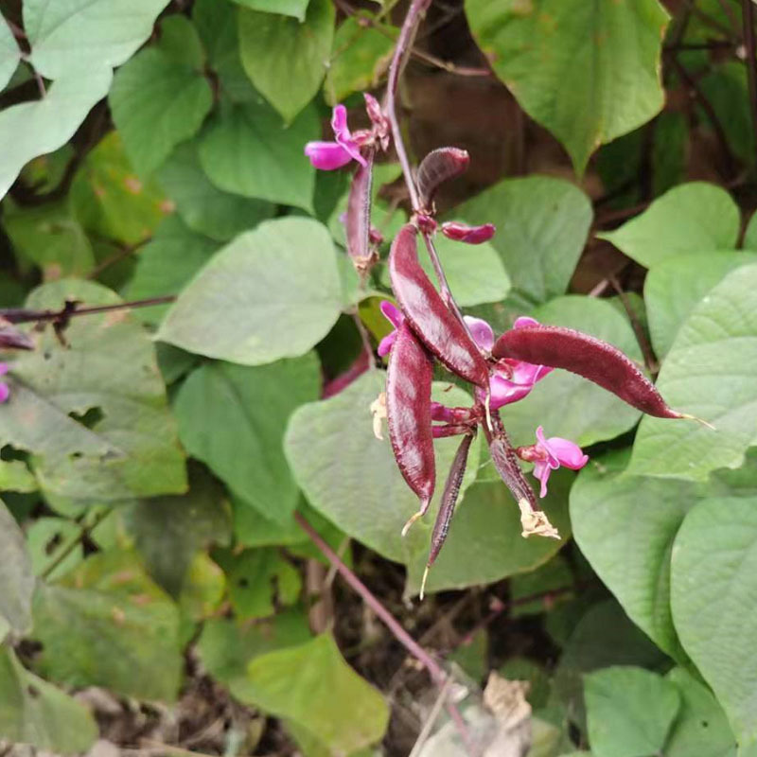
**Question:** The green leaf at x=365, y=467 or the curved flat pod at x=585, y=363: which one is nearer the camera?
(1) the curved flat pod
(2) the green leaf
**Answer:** 1

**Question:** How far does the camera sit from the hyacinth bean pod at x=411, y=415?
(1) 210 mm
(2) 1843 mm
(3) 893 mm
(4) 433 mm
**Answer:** 4

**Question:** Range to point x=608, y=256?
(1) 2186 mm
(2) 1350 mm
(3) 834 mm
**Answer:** 3

